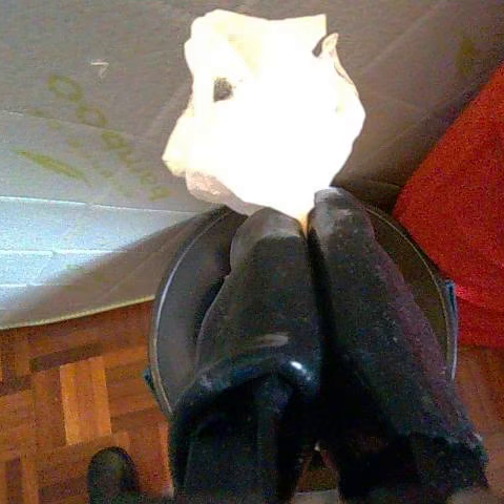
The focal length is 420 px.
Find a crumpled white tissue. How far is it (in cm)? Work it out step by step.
Pixel: (268, 128)
Opposite edges: (190, 96), (361, 130)
Apparent span = √((361 - 190)² + (130 - 96)²) = 174 px
True span ≈ 4.2 cm
Distance from the camera = focal length · true span / apparent span = 420 · 4.2 / 174 = 10.1 cm
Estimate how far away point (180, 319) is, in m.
0.452
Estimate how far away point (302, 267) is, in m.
0.067
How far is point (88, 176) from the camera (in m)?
0.318
